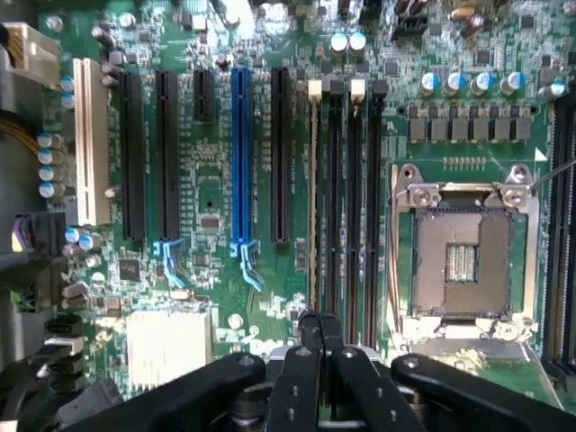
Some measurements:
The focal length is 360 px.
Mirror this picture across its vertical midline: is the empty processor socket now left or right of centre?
left
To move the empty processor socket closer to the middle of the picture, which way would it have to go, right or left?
left
